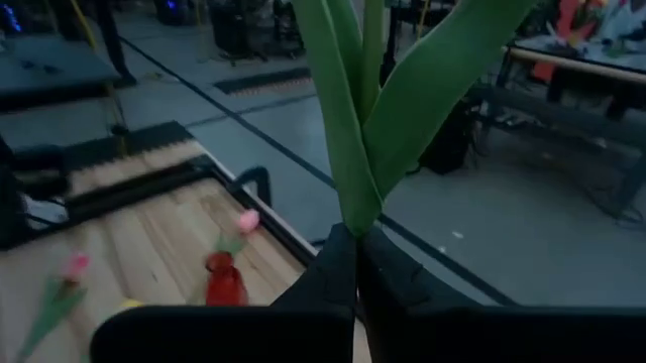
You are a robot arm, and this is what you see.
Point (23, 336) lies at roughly 43.4 centimeters from the camera.
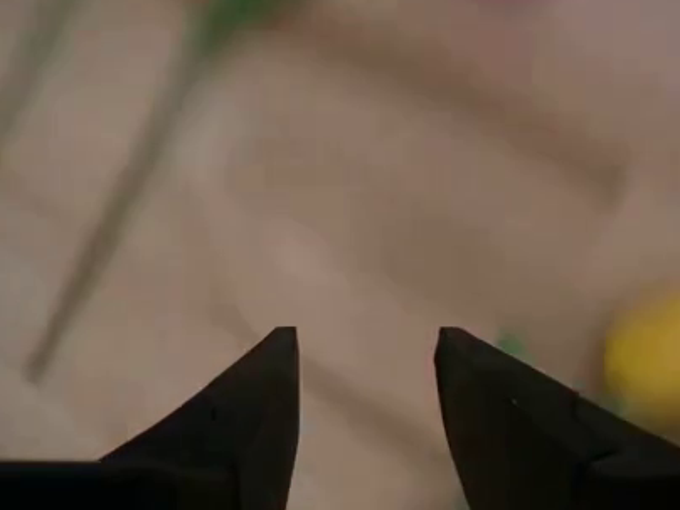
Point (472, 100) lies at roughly 22.2 centimeters from the camera.
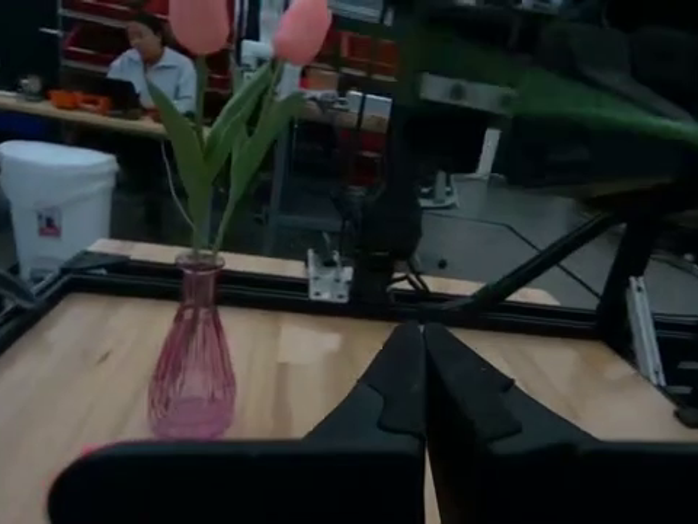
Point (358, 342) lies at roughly 56.7 centimeters from the camera.
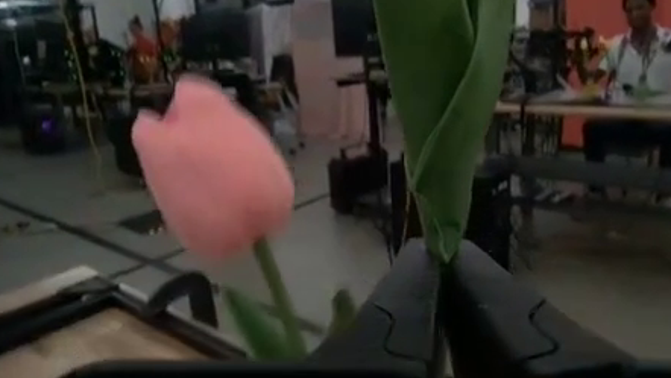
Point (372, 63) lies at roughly 299.5 centimeters from the camera.
